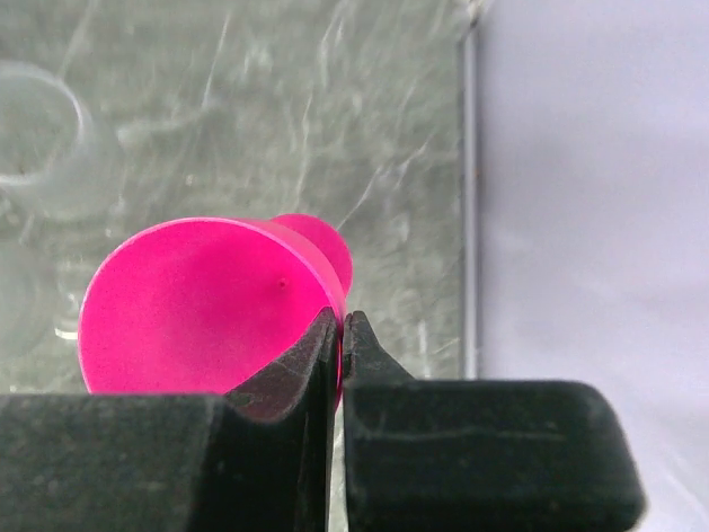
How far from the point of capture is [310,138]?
0.431 metres

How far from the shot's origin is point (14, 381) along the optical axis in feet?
1.162

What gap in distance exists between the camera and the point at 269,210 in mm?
415

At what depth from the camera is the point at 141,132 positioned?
0.395 meters

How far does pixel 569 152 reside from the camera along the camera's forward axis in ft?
1.217

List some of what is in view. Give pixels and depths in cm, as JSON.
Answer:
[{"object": "bowl", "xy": [207, 307], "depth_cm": 18.4}]

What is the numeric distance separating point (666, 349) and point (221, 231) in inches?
11.00

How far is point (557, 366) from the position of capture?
37.5cm

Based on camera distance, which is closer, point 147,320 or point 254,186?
point 147,320

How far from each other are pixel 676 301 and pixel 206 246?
279mm

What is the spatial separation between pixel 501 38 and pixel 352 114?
0.197 m

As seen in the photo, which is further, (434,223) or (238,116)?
(434,223)

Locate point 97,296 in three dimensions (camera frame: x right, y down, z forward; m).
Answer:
(-0.089, 0.011, 0.153)

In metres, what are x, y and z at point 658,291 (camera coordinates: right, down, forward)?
(0.199, 0.017, 0.284)

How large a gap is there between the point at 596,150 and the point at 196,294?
0.317 meters

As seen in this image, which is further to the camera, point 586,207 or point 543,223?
point 543,223

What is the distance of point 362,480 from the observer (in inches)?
1.20

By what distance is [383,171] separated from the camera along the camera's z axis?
0.445 meters
